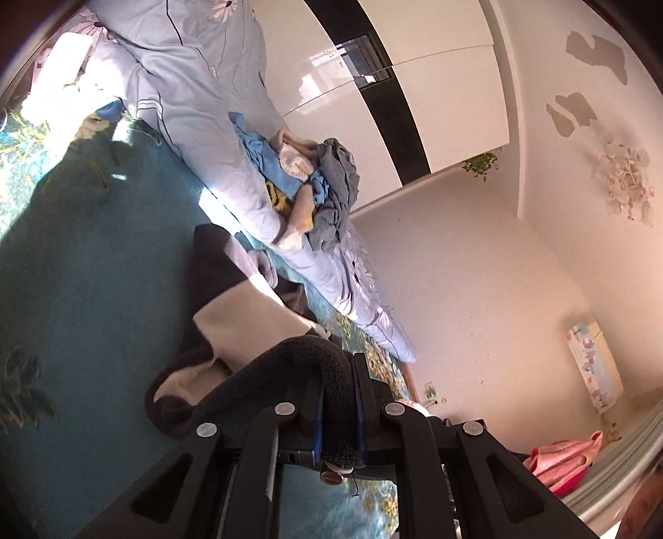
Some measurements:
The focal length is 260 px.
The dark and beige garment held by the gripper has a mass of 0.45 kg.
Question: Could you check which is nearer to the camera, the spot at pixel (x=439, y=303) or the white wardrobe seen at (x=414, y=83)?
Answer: the white wardrobe seen at (x=414, y=83)

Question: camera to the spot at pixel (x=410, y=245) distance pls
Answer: around 3.1 meters

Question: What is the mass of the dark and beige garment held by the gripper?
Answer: 0.45 kg

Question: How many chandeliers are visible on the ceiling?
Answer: There is one chandelier visible on the ceiling.

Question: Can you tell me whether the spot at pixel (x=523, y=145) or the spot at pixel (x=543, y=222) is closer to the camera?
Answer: the spot at pixel (x=523, y=145)

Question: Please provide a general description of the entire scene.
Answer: The photo shows a tilted view of a bedroom, with a pile of clothes on a bed covered in pale, flower-patterned bedding and a glossy white wardrobe with a dark band behind it. A black gripper in the foreground holds a dark and beige garment above a blue-green carpet with a floral pattern. A light fixture hangs from the pale ceiling, and a pink fabric item is visible at the right.

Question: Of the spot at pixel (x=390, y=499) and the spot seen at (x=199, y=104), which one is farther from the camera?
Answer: the spot at pixel (x=390, y=499)

